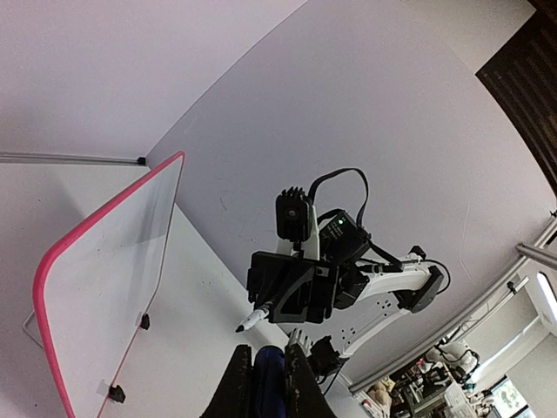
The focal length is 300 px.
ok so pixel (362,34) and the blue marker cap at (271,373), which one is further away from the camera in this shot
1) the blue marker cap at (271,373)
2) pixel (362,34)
2) pixel (362,34)
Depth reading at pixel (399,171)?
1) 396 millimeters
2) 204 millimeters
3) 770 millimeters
3) 770 millimeters
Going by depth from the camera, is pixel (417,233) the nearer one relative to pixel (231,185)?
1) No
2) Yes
2) Yes
